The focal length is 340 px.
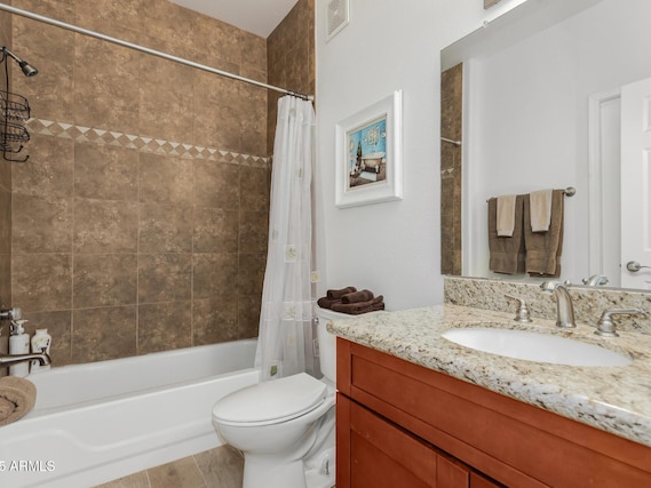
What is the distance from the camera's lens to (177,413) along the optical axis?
5.63 ft

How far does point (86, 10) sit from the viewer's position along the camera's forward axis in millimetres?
2187

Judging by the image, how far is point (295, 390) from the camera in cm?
145

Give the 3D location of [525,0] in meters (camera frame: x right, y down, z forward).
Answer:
(0.65, -0.78, 1.06)

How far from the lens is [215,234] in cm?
259

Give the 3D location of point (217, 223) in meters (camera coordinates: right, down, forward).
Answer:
(-0.81, -0.16, 2.60)

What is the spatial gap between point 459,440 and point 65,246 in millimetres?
2379

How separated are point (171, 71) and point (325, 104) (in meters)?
1.17

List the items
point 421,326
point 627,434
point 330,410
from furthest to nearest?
point 330,410
point 421,326
point 627,434

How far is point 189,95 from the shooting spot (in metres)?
2.49

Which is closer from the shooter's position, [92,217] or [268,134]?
[92,217]

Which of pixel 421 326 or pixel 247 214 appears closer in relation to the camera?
pixel 421 326

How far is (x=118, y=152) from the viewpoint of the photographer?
2.26 meters

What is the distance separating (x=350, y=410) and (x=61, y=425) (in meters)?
1.33

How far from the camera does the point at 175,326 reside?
7.98 feet

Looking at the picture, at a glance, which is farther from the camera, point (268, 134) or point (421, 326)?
point (268, 134)

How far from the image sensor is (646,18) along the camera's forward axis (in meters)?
0.82

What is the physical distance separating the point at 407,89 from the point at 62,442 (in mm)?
2140

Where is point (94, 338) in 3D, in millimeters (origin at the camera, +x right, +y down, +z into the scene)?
(-1450, 598, 2197)

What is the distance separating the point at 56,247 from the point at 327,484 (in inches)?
79.3

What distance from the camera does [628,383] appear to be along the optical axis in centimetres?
51

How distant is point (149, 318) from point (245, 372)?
884 millimetres

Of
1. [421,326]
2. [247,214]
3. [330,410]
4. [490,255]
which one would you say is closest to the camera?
[421,326]
